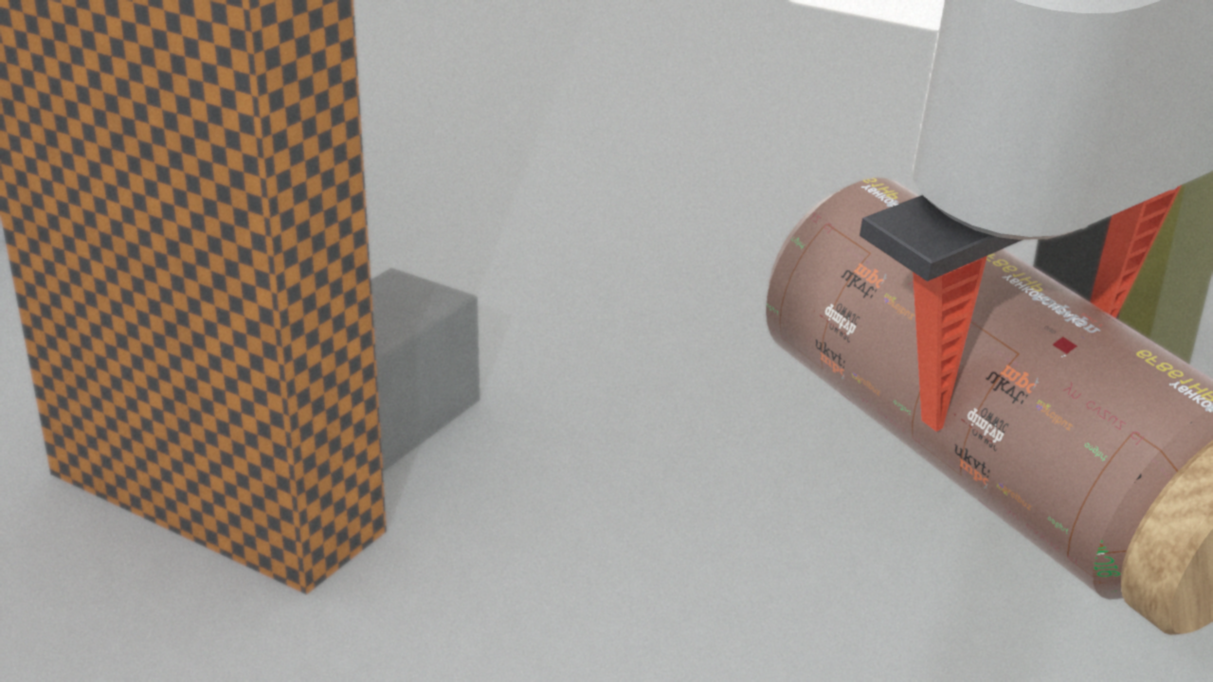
How far is the spot at (243, 658) from where the picture was taken?
A: 6.5 m
B: 3.6 m
C: 2.0 m
C
From the camera's point of view, how much farther is the spot at (211, 593) than the spot at (1016, 240)?
A: 1.1 m
B: 1.8 m
C: 0.7 m
D: 0.5 m
B
What's the depth to the spot at (776, 400)?
A: 9.7 m
B: 1.3 m
C: 5.0 m
D: 2.6 m
D
How far apart are the spot at (211, 593) and the spot at (1016, 240) in real space, point to point?
A: 8.5 m
B: 18.0 m
C: 1.9 m
D: 4.0 m
C
For this image, determine the depth of the spot at (1078, 661).
A: 2.0 m
B: 1.0 m
A
How much is the distance from the spot at (776, 400) to the spot at (972, 503)?
A: 0.4 m
B: 0.1 m
C: 0.8 m
D: 0.2 m
A
What is the distance between the camera and the spot at (69, 64)?
A: 3.1 m
B: 1.2 m
C: 1.9 m
C
